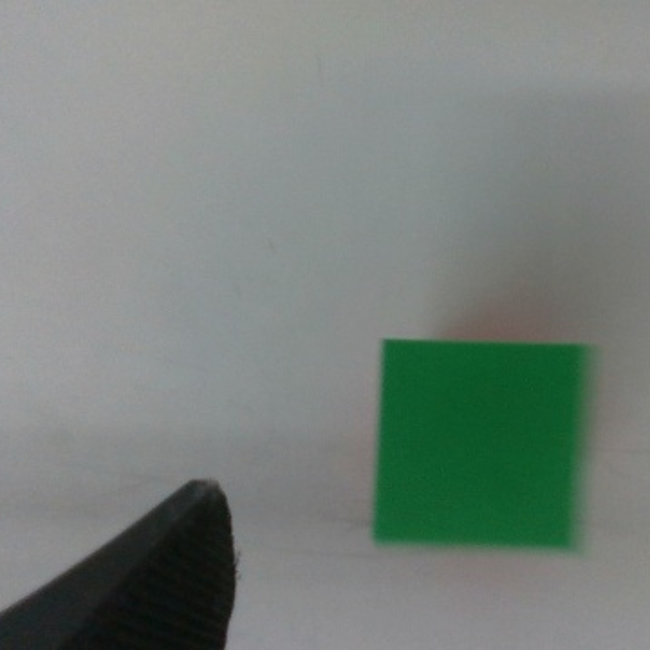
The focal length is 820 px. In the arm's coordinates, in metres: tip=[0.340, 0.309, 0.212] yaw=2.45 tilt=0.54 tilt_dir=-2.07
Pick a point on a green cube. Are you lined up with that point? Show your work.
Green cube: at (481, 408)
Where the gripper would land: (502, 510)
Gap right in the picture ≈ -0.005 m
Gap up in the picture ≈ 0.026 m
Picture right, in the arm's axes = (cos(yaw), sin(yaw)) = (cos(2.45), sin(2.45)) = (-0.770, 0.638)
Picture up, in the arm's axes = (-sin(yaw), cos(yaw)) = (-0.638, -0.770)
Move = gap right × picture right + gap up × picture up = -0.005 × (-0.770, 0.638) + 0.026 × (-0.638, -0.770) = (-0.013, -0.023) m
Target = tip + move = (0.340, 0.309) + (-0.013, -0.023) = (0.327, 0.286) m
Length of the move = √((-0.013)² + (-0.023)²) = 0.026 m
Lined up (within 0.02 m)? 0.026 ≥ 0.02, so no
